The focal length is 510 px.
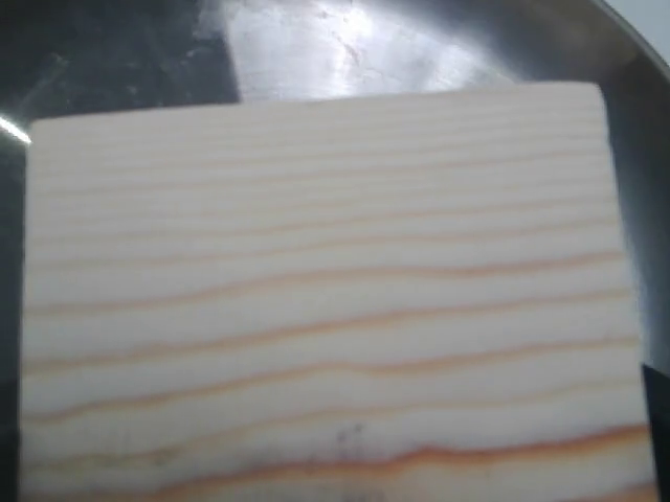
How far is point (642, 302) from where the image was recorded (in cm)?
14.3

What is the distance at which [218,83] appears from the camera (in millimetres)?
154

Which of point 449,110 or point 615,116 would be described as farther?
point 615,116

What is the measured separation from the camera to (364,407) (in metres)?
0.06

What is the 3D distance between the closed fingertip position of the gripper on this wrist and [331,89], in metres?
0.08

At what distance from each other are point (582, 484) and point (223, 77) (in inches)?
5.32

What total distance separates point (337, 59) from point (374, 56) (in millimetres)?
11

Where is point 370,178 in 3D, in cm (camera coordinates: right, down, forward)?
(0.5, -0.6, 6.7)

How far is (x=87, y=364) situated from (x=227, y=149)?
0.03 m

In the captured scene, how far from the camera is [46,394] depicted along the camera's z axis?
0.06 metres

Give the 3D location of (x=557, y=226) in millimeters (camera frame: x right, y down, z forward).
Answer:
(29, 0, 67)

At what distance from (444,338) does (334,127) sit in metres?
0.03

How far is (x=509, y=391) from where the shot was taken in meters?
0.06

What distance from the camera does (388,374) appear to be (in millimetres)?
61

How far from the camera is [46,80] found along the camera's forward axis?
15.1cm

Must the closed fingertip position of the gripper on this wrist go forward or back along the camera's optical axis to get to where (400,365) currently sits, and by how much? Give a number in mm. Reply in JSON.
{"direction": "back", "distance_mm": 58}

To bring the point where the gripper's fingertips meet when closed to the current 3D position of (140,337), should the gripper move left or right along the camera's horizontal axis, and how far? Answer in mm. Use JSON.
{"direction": "left", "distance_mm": 24}

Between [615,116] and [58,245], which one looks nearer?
[58,245]

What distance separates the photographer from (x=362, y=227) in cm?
6.5

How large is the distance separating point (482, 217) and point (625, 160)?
0.10 m

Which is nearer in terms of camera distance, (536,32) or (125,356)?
(125,356)

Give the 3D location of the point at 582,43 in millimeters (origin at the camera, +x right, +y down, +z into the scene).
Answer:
(71, -52, 147)

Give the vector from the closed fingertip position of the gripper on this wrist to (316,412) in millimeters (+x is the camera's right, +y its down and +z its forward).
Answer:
(-4, -10, -60)

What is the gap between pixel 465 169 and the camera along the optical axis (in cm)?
6.8
